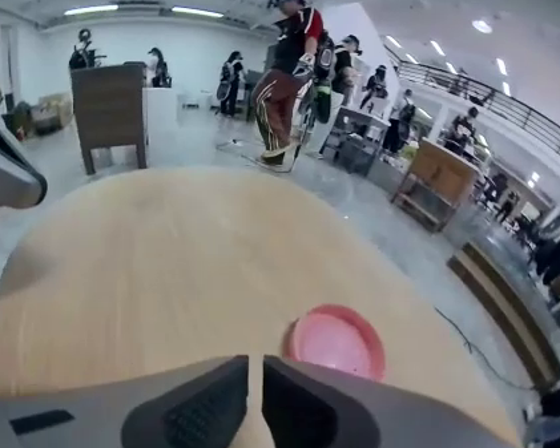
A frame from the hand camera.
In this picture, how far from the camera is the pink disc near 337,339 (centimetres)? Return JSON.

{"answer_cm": 15.3}

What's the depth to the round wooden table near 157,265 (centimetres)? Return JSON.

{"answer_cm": 17.4}

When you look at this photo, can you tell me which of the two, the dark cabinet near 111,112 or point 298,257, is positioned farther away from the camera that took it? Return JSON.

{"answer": "dark cabinet near 111,112"}

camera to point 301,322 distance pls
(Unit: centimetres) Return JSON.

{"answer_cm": 15.7}

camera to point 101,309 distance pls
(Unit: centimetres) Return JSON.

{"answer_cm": 11.9}

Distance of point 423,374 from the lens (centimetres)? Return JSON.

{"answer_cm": 14.6}

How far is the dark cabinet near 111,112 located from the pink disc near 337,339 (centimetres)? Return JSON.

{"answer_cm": 163.2}

